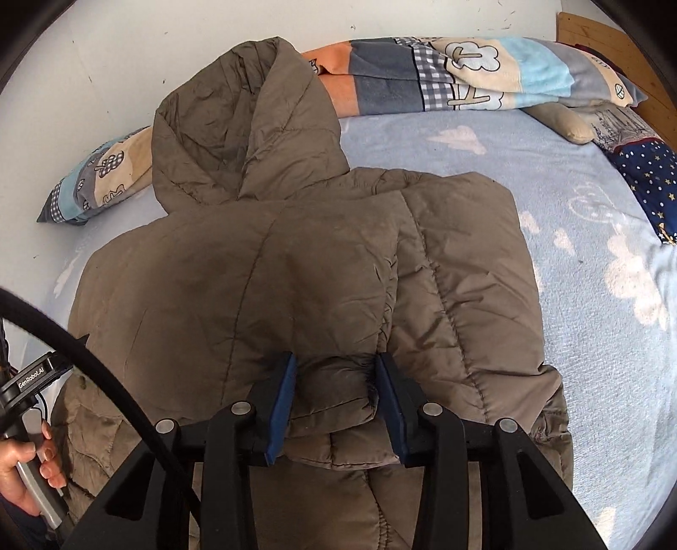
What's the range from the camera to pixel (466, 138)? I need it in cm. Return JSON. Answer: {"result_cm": 31.5}
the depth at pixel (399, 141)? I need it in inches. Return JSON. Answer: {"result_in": 13.4}
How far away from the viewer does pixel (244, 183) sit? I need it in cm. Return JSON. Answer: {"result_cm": 24.4}
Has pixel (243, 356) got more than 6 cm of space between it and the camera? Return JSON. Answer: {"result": true}
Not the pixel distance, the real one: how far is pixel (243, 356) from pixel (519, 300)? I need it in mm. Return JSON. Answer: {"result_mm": 137}
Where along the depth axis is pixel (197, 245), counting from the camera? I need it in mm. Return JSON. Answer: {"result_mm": 133}
